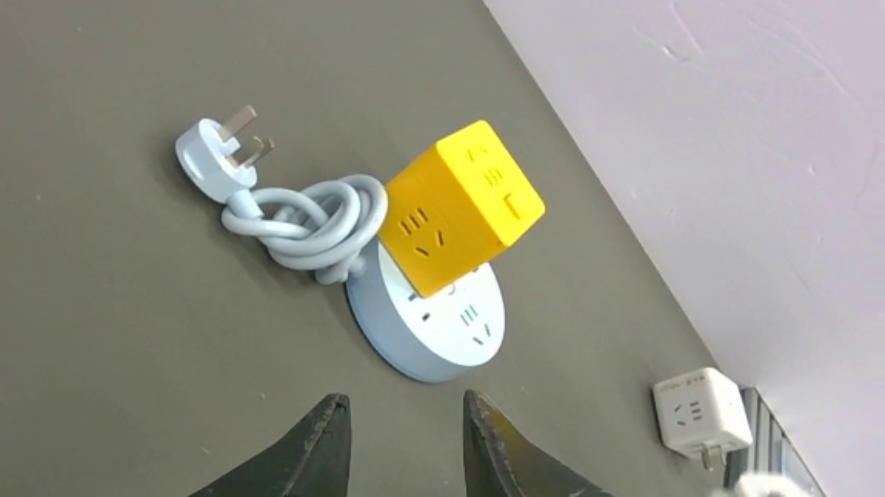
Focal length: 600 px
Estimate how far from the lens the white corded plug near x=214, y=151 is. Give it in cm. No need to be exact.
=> Its depth is about 27 cm.
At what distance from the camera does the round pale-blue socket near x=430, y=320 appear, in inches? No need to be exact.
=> Maybe 13 in.
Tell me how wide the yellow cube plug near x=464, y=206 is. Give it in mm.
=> Just about 81 mm.
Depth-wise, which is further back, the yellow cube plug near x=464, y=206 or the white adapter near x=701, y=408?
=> The white adapter is the more distant one.
